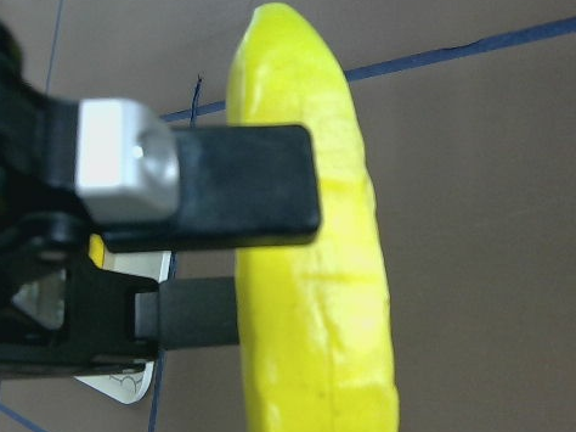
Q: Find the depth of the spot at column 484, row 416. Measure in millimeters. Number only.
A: 341
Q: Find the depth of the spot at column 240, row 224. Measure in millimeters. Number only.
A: 90
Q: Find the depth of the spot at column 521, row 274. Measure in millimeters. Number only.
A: 342
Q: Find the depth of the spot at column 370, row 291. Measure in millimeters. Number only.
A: 117
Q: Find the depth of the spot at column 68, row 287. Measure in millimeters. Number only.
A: 150
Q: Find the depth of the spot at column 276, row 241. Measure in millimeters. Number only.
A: 92
